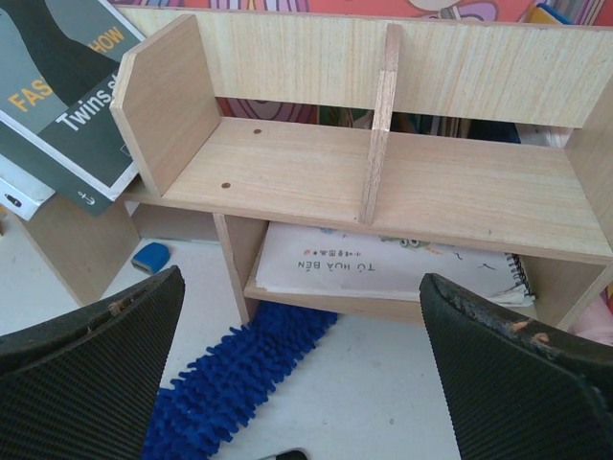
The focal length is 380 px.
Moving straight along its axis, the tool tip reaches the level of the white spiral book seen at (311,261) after 7in.
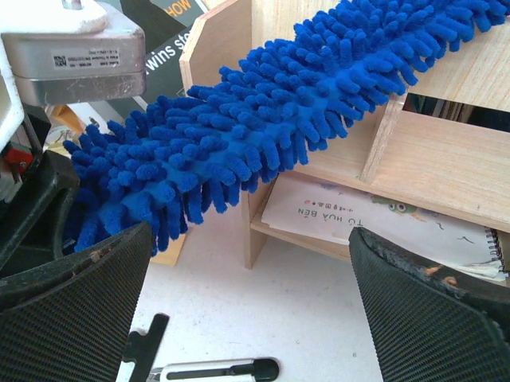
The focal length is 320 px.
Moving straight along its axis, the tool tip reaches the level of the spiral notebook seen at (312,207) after 7in.
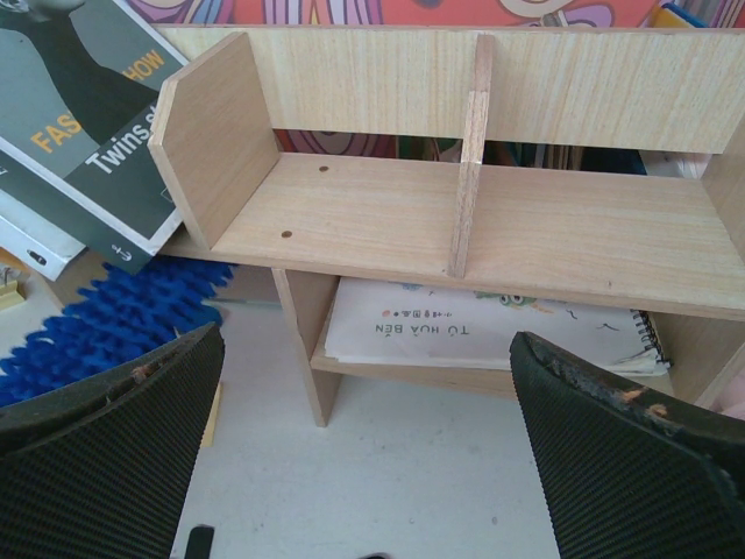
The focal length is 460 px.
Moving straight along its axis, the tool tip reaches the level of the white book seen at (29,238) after 5in.
